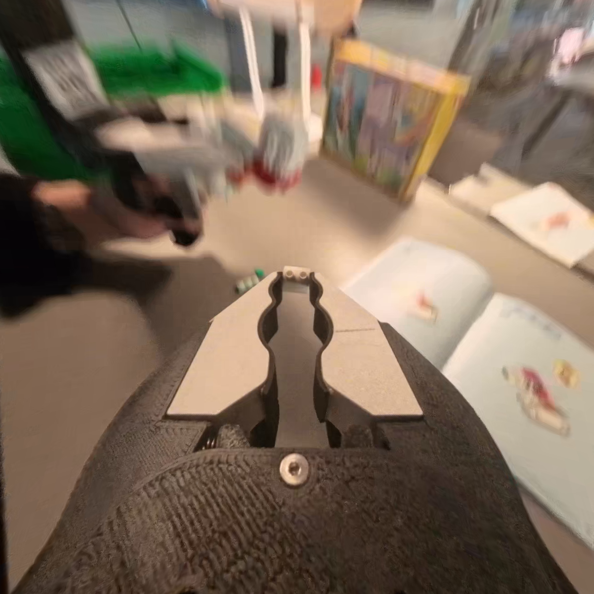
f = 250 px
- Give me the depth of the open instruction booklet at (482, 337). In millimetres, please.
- Its depth is about 247 mm.
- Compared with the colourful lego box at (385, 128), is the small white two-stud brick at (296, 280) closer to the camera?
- Yes.
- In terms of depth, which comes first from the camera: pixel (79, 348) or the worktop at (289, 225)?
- Pixel (79, 348) is closest.
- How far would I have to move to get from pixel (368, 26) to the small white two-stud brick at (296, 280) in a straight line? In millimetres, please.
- 4162 mm or so.
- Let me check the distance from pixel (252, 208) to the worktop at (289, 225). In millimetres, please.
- ~61 mm
